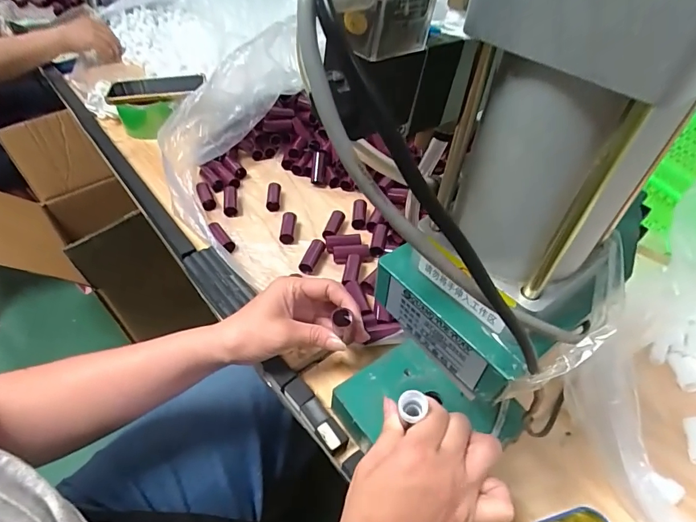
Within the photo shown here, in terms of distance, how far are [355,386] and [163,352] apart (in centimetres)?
18.0

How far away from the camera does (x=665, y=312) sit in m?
0.38

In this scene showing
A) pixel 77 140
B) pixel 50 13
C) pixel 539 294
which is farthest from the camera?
pixel 50 13

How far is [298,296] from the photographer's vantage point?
1.253ft

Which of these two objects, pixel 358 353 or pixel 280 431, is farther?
pixel 280 431

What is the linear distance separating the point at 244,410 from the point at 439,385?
262 millimetres

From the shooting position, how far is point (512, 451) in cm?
37.4

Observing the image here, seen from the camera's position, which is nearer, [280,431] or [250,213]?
[280,431]

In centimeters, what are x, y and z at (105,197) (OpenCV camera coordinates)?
(-58.1, -15.1, 96.3)

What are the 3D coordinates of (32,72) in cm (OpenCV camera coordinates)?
(-76.8, -45.9, 98.6)

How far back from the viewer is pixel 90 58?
37.89 inches

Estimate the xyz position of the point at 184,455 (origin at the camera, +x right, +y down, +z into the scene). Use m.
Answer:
(-0.189, 0.226, 0.458)

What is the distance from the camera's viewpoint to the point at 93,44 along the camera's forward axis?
37.54 inches

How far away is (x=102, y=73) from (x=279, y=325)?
96.0 cm

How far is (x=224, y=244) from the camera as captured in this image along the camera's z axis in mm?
511

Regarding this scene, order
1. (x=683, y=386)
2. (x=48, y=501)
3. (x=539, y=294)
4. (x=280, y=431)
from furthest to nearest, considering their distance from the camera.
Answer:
(x=280, y=431) > (x=683, y=386) > (x=48, y=501) > (x=539, y=294)

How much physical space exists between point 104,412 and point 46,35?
1040 millimetres

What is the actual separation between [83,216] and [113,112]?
1.183 ft

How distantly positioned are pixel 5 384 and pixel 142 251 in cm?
51.5

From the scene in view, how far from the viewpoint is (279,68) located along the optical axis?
2.074 ft

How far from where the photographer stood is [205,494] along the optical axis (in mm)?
446

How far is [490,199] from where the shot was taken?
185mm

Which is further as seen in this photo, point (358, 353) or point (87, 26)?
point (87, 26)
